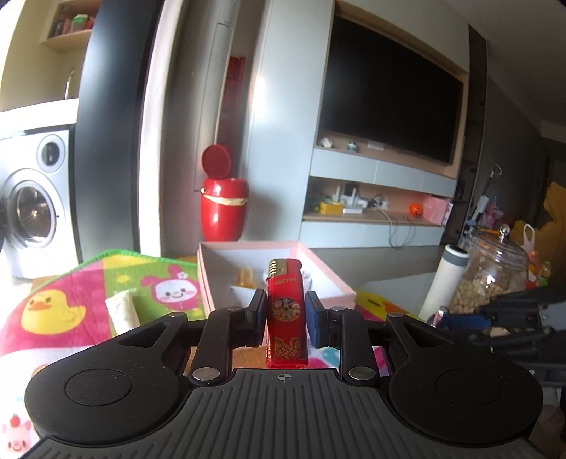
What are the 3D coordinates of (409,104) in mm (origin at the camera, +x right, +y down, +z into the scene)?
(1101, -1122, 1911)

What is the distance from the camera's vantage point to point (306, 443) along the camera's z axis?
0.038 m

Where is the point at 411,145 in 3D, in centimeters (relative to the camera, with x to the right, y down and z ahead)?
(114.4, -77.9, 206.2)

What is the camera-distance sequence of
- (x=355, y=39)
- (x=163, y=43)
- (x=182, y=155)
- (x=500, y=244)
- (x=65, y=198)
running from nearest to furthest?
(x=500, y=244)
(x=163, y=43)
(x=65, y=198)
(x=182, y=155)
(x=355, y=39)

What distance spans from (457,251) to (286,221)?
143.4cm

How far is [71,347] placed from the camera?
9.17 inches

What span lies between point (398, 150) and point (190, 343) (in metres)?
2.433

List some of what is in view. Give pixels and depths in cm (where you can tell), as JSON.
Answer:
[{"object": "open pink box", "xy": [332, 275], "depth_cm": 40.6}, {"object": "glass jar", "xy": [491, 272]}, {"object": "red lighter", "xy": [285, 314], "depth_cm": 12.8}]

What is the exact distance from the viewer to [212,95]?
1.281 meters

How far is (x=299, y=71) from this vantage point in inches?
59.24

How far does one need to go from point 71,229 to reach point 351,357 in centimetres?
142.5

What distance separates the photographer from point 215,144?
4.487 feet

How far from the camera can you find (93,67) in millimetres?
786

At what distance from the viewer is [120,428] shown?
0.035 meters

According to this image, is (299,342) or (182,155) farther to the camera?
(182,155)

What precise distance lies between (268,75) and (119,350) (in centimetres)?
175.5

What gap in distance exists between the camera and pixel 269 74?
1.471 metres
